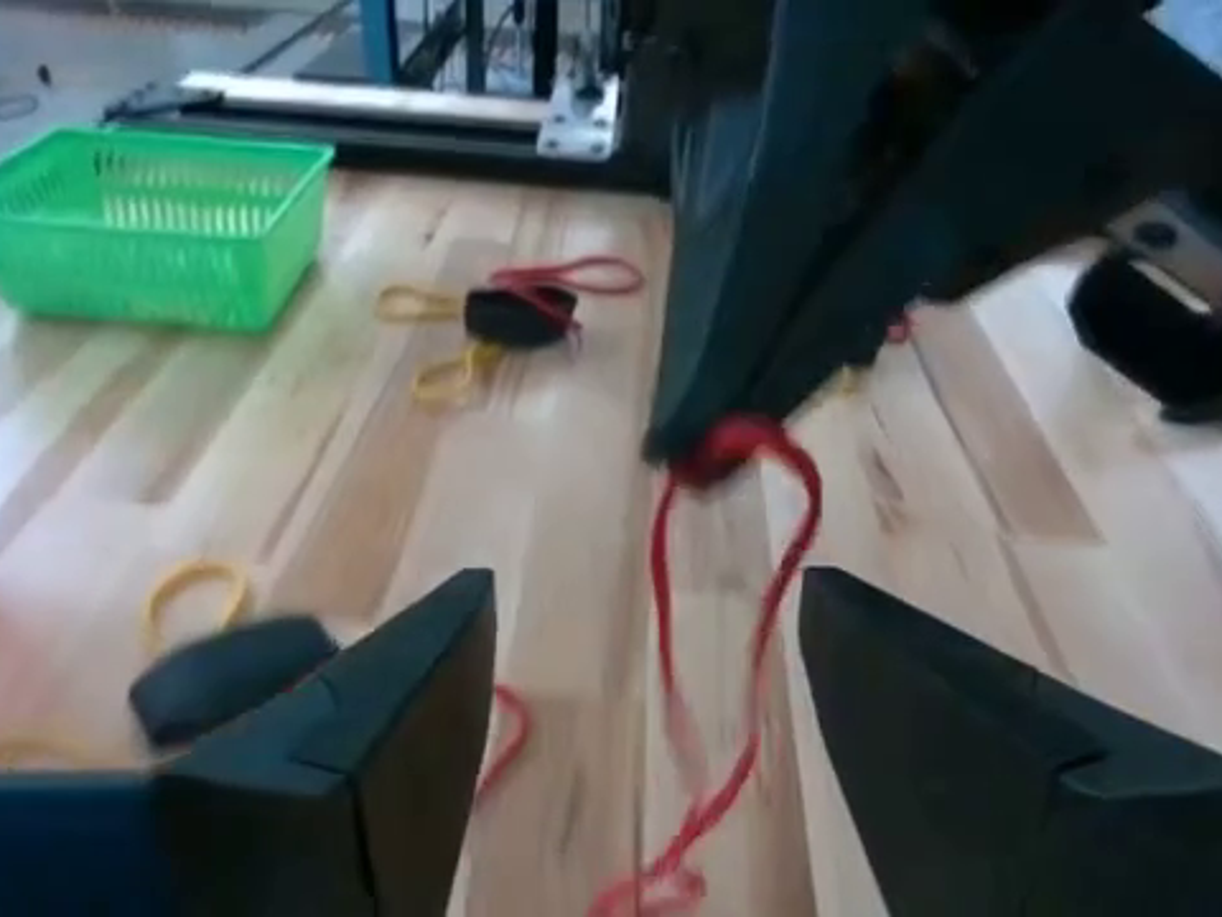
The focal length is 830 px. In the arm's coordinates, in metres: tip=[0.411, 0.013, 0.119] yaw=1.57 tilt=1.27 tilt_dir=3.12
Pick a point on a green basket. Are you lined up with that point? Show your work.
Green basket: at (207, 253)
Spot straight below the gripper: below the image
Gap right in the image ~ -0.172 m
Gap up in the image ~ 0.267 m
Image right, in the arm's axes = (cos(yaw), sin(yaw)) = (cos(1.57), sin(1.57)) = (0.001, 1.000)
Image up, in the arm's axes = (-sin(yaw), cos(yaw)) = (-1.000, 0.001)
Move = gap right * image right + gap up * image up = -0.172 * (0.001, 1.000) + 0.267 * (-1.000, 0.001) = (-0.267, -0.172) m
New position = tip + move = (0.411, 0.013) + (-0.267, -0.172) = (0.144, -0.159) m
Distance to move = sqrt((-0.267)**2 + (-0.172)**2) = 0.318 m
Lined up (within 0.02 m)? 0.318 >= 0.02, so no
